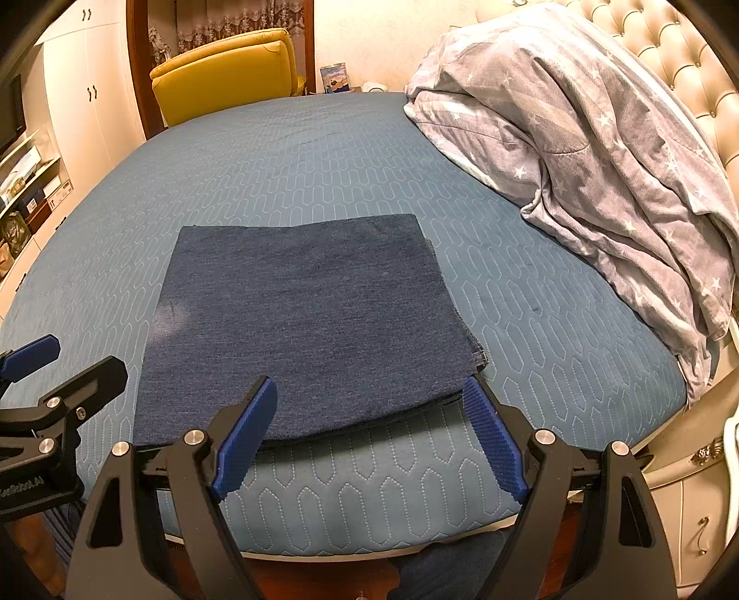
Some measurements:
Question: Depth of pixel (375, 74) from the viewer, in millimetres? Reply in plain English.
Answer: The distance between the lens and pixel (375, 74) is 1617 millimetres.

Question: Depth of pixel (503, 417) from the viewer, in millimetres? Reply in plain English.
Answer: The distance between the lens and pixel (503, 417) is 83 millimetres.

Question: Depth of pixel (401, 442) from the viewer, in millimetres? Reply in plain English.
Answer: The distance between the lens and pixel (401, 442) is 221 millimetres.

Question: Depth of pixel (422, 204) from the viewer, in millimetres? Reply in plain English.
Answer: The distance between the lens and pixel (422, 204) is 448 millimetres.

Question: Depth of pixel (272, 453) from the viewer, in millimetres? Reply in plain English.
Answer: The distance between the lens and pixel (272, 453) is 209 millimetres.

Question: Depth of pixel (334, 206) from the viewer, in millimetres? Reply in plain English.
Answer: The distance between the lens and pixel (334, 206) is 438 millimetres.

